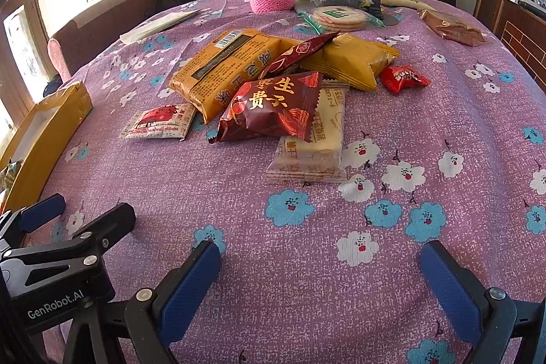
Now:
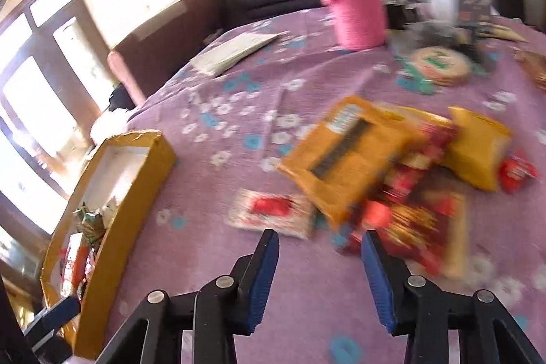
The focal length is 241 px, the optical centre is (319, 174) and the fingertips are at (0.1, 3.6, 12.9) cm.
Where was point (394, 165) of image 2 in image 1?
[265, 62]
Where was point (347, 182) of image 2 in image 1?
[220, 77]
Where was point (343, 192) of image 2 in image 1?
[215, 85]
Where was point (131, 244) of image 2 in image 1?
[42, 184]
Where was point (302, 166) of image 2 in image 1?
[187, 75]
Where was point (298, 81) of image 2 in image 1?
[206, 35]
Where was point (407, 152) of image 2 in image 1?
[280, 53]
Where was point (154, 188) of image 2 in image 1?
[68, 132]
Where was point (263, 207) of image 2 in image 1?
[150, 116]
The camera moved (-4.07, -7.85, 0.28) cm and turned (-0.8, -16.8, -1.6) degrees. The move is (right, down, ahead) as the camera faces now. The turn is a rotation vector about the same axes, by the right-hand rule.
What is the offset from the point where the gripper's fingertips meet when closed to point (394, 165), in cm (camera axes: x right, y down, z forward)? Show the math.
Same point in image 1: (265, 62)
Lens distortion: too large to triangulate
Depth: about 16.0 cm
Right of the camera: about 5.2 cm
Down from the camera: about -0.6 cm
From the fingertips = (right, down, depth) - fingertips = (5.2, -0.6, 16.0) - (0.1, 3.6, 12.9) = (5.1, -4.2, 3.1) cm
Between the fingers? no
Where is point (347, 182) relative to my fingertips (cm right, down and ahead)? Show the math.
Same point in image 1: (220, 77)
Lens distortion: too large to triangulate
Depth: about 16.3 cm
Right of the camera = (x - centre x) * depth / focal length = (347 - 319) * 16.3 / 241 = 1.9 cm
Down from the camera = (y - centre y) * depth / focal length = (182 - 174) * 16.3 / 241 = 0.5 cm
From the fingertips = (right, down, depth) - fingertips = (1.9, 0.5, 16.3) - (0.1, 3.6, 12.9) = (1.8, -3.1, 3.4) cm
Between the fingers? no
